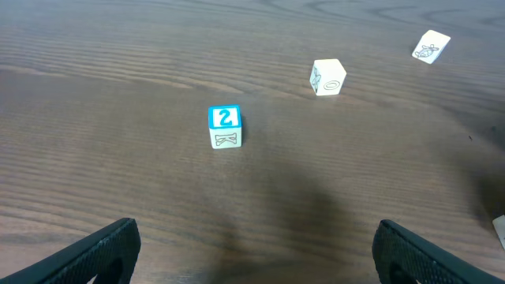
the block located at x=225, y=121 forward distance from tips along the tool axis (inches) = 5.9
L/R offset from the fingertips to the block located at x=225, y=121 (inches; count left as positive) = 1.1
